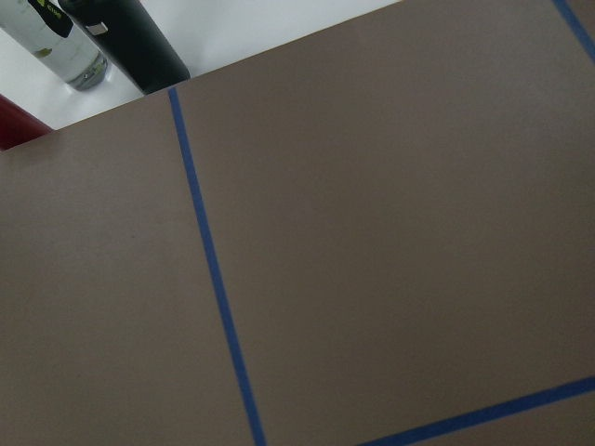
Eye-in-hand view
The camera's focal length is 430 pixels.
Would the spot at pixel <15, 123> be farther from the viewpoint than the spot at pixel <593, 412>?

yes

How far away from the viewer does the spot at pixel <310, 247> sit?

0.379 metres

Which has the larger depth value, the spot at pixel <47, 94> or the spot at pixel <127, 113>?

the spot at pixel <47, 94>

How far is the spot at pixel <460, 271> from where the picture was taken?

0.347 metres

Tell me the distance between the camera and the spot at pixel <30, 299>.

0.422 metres

